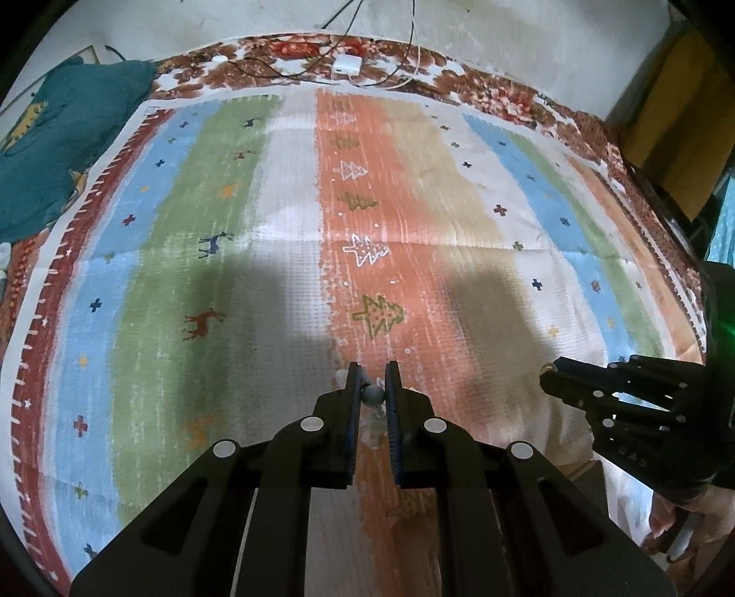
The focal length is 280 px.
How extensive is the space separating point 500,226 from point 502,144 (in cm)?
29.8

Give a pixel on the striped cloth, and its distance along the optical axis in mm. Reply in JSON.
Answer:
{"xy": [285, 285], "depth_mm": 223}

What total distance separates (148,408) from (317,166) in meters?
0.309

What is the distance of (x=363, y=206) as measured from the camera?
287 millimetres

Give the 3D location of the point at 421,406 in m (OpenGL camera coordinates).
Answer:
(0.016, -0.034, -0.088)

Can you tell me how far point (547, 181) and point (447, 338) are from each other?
0.440 metres

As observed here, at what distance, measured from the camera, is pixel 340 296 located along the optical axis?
228 mm

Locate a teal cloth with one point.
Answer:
(69, 138)

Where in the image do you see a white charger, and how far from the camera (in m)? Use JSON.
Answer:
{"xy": [347, 64], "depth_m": 0.523}

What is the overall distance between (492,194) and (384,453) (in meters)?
0.356

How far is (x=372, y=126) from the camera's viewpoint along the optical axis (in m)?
0.387

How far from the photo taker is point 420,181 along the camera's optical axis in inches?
13.16

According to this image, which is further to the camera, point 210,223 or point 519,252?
point 519,252

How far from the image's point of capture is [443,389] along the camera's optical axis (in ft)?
0.674

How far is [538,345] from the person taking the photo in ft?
0.803

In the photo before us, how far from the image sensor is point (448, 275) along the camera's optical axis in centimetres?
26.2

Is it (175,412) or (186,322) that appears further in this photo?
(186,322)

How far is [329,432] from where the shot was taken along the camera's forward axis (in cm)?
7.4

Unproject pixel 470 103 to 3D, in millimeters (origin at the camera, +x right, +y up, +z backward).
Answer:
(252, 513, -559)

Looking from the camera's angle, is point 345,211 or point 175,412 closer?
point 175,412

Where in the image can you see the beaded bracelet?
[373,396]
